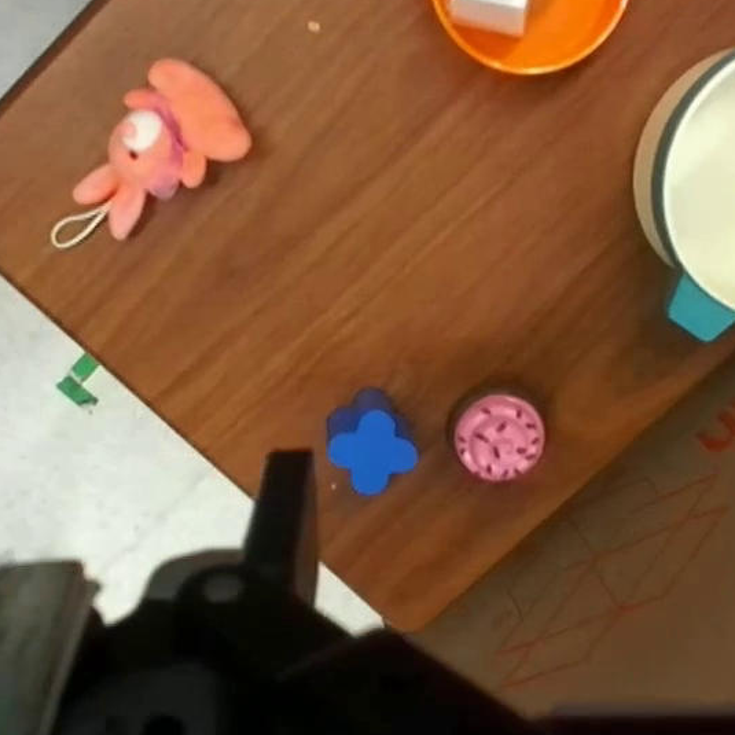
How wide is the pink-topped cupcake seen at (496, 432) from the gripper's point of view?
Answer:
Around 0.044 meters
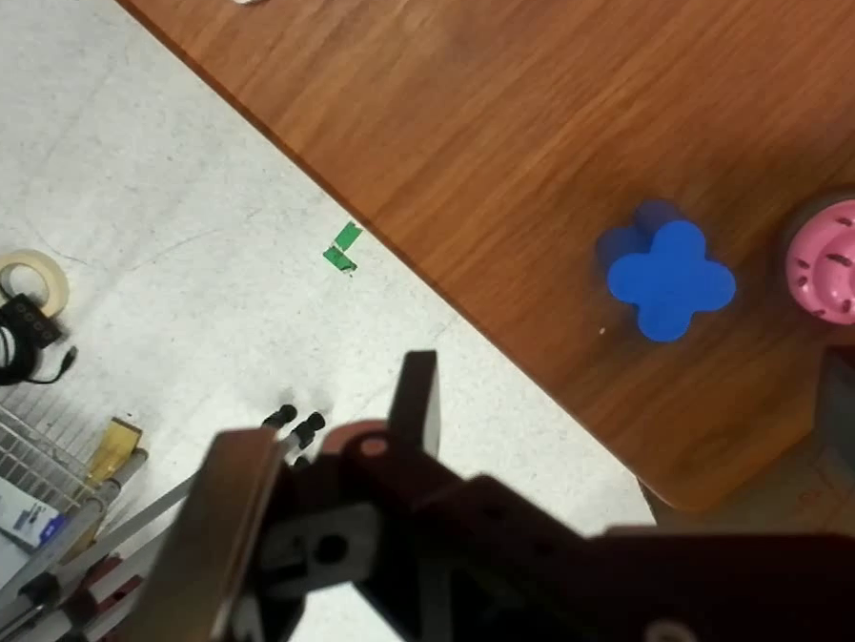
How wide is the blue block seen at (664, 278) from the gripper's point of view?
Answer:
Around 0.034 meters
